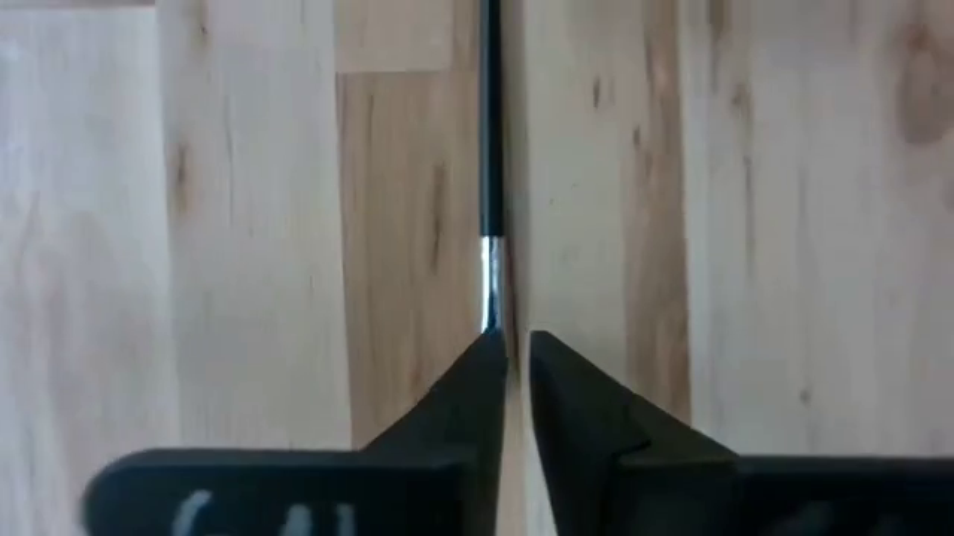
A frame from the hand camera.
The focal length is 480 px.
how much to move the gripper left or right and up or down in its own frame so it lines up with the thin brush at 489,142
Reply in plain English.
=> The in-plane displacement from the gripper axis to the thin brush at 489,142 amounts to 8 mm to the left and 45 mm up.
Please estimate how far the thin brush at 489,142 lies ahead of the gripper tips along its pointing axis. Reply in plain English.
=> The fingertips would draw even with the thin brush at 489,142 after a forward move of 30 mm.
